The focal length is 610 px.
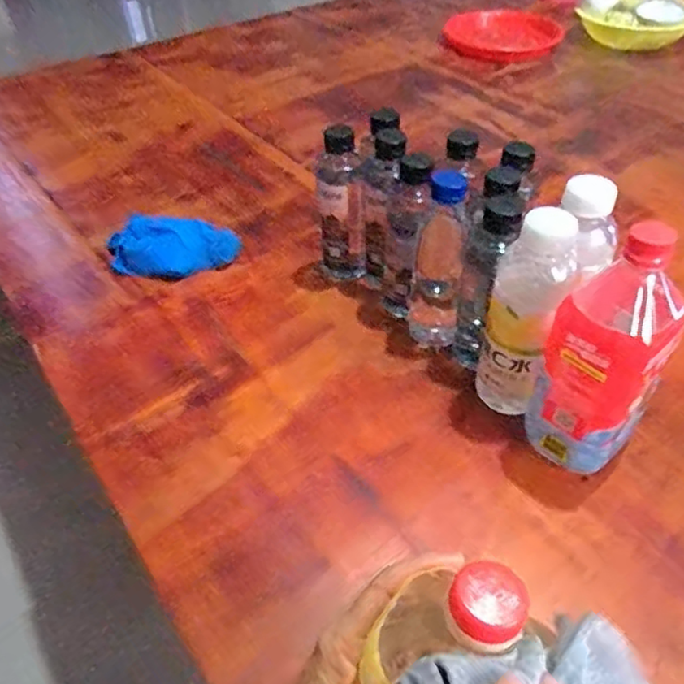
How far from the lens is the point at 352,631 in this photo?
0.317m

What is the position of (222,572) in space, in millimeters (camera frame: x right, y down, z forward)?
(-92, 177, 471)

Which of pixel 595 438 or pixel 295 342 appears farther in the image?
pixel 295 342

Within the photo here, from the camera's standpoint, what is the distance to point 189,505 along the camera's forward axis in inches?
20.31

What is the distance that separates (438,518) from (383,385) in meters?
0.152

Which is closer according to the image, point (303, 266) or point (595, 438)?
point (595, 438)

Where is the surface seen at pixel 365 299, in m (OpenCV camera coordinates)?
(0.027, -0.049, 0.707)

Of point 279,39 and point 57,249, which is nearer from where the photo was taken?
point 57,249

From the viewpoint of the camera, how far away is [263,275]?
745 mm

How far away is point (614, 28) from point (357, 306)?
3.340ft

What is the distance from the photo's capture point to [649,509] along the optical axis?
0.492 meters

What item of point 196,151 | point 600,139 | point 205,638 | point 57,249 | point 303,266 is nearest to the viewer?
point 205,638

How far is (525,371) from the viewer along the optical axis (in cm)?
52.6

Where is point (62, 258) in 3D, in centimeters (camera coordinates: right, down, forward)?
(-37.7, -11.3, 82.7)

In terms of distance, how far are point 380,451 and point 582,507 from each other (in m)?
0.171

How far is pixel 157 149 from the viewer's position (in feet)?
3.434

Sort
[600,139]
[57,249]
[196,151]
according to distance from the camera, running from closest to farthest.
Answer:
1. [57,249]
2. [600,139]
3. [196,151]

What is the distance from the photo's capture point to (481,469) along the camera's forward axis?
526 millimetres

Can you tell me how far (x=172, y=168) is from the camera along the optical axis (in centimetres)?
106.8

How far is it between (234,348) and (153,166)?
54.5 cm

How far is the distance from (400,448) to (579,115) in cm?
77.3

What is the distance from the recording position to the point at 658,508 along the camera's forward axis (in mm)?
493

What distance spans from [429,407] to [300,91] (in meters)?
0.869
